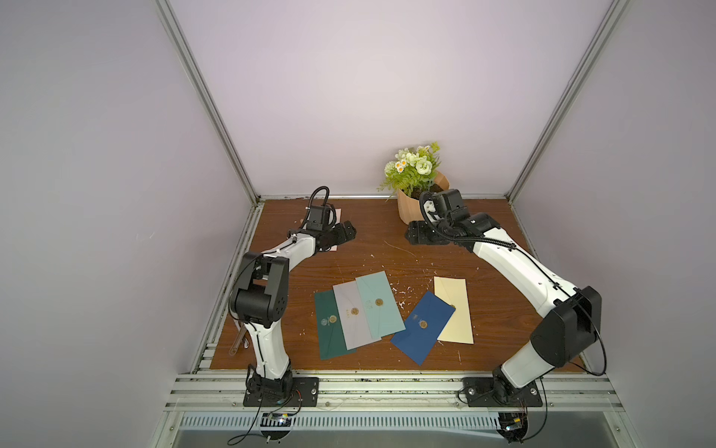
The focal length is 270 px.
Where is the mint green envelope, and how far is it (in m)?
(382, 304), 0.911 m
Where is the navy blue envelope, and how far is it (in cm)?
(424, 324), 86.5 cm
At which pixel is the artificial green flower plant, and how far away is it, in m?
(417, 180), 0.891 m
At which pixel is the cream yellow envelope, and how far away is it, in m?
(459, 328), 0.858 m
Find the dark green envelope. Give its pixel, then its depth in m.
(332, 344), 0.837 m
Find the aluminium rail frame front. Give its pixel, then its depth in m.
(393, 388), 0.762 m
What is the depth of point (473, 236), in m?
0.563
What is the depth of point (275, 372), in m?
0.628
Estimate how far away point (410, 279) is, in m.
0.980
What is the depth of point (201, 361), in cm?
83.3
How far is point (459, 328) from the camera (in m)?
0.859
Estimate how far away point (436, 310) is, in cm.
89.9
